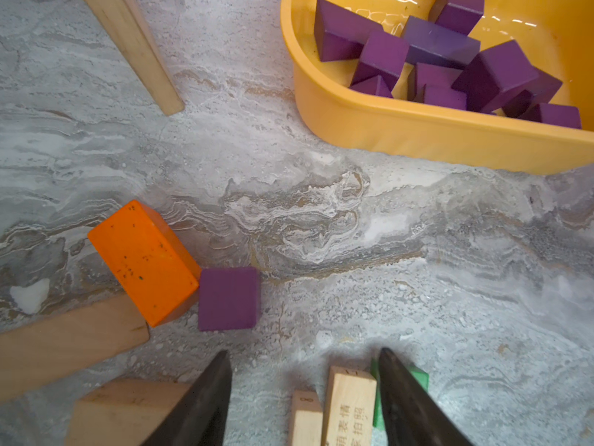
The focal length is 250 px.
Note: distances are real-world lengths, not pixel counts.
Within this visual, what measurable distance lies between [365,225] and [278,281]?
7.0 centimetres

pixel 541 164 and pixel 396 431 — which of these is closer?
pixel 396 431

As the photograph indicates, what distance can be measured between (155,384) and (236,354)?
44 millimetres

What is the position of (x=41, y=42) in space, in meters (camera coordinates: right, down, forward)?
(-0.189, -0.125, 0.189)

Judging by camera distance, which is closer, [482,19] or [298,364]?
[298,364]

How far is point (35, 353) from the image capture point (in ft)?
0.430

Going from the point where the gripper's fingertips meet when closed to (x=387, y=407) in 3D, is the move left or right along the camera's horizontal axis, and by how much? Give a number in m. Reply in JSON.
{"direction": "right", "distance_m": 0.028}

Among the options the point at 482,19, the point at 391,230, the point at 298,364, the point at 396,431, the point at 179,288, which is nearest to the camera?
the point at 396,431

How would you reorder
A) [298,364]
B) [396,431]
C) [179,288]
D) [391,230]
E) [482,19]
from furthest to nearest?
[482,19] > [391,230] > [298,364] > [179,288] > [396,431]

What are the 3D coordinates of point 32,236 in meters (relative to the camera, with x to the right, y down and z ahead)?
(-0.164, 0.008, 0.162)

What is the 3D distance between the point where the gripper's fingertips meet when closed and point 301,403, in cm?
5.6

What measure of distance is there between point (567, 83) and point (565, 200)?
0.095 metres

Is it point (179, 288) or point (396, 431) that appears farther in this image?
point (179, 288)

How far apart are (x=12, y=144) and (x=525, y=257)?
364mm

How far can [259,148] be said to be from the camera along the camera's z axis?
0.182 metres

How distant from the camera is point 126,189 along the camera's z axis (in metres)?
0.171

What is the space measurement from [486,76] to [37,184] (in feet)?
0.976

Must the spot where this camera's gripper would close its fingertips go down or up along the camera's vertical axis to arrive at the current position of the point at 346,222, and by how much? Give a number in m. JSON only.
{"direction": "up", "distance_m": 0.049}

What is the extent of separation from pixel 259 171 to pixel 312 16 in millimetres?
128

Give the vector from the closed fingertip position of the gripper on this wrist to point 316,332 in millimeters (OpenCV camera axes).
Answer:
(9, 16, 63)

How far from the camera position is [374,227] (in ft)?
0.572

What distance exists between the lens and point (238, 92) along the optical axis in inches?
7.47

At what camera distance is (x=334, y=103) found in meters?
0.128

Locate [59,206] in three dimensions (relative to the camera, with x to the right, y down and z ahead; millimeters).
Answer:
(-153, -10, 166)

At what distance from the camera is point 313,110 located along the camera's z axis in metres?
0.150

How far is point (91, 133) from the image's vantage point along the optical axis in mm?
177

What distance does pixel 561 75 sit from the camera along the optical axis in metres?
0.203
